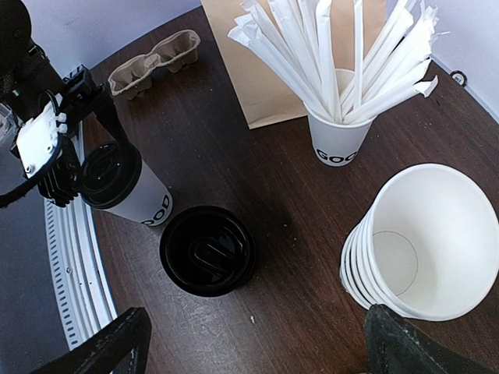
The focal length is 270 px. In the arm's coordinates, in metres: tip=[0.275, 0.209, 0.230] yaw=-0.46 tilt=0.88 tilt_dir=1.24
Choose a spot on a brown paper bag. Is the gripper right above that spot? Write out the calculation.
Brown paper bag: at (269, 103)
Going straight down, the gripper lands at: (287, 312)
Gap right in the picture ≈ -0.006 m
Gap up in the picture ≈ 0.271 m
Picture right, in the arm's axes = (cos(yaw), sin(yaw)) = (cos(-0.46), sin(-0.46)) = (0.896, -0.444)
Picture up, in the arm's axes = (-sin(yaw), cos(yaw)) = (0.444, 0.896)
Move = gap right × picture right + gap up × picture up = -0.006 × (0.896, -0.444) + 0.271 × (0.444, 0.896) = (0.115, 0.245) m
Target = tip + move = (0.275, 0.209) + (0.115, 0.245) = (0.390, 0.454) m
Length of the move = √(0.115² + 0.245²) = 0.271 m
Lined up (within 0.02 m)? 0.271 ≥ 0.02, so no
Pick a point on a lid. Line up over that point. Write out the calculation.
Lid: at (208, 255)
Going straight down, the gripper lands at: (287, 312)
Gap right in the picture ≈ -0.070 m
Gap up in the picture ≈ 0.058 m
Picture right, in the arm's axes = (cos(yaw), sin(yaw)) = (cos(-0.46), sin(-0.46)) = (0.896, -0.444)
Picture up, in the arm's axes = (-sin(yaw), cos(yaw)) = (0.444, 0.896)
Move = gap right × picture right + gap up × picture up = -0.070 × (0.896, -0.444) + 0.058 × (0.444, 0.896) = (-0.037, 0.083) m
Target = tip + move = (0.275, 0.209) + (-0.037, 0.083) = (0.238, 0.292) m
Length of the move = √((-0.037)² + 0.083²) = 0.091 m
Lined up before moving (within 0.02 m)? 0.091 ≥ 0.02, so no
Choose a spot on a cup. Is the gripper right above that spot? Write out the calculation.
Cup: at (120, 185)
Going straight down, the gripper lands at: (287, 312)
Gap right in the picture ≈ -0.161 m
Gap up in the picture ≈ 0.124 m
Picture right, in the arm's axes = (cos(yaw), sin(yaw)) = (cos(-0.46), sin(-0.46)) = (0.896, -0.444)
Picture up, in the arm's axes = (-sin(yaw), cos(yaw)) = (0.444, 0.896)
Move = gap right × picture right + gap up × picture up = -0.161 × (0.896, -0.444) + 0.124 × (0.444, 0.896) = (-0.089, 0.183) m
Target = tip + move = (0.275, 0.209) + (-0.089, 0.183) = (0.186, 0.392) m
Length of the move = √((-0.089)² + 0.183²) = 0.203 m
Lined up (within 0.02 m)? 0.203 ≥ 0.02, so no
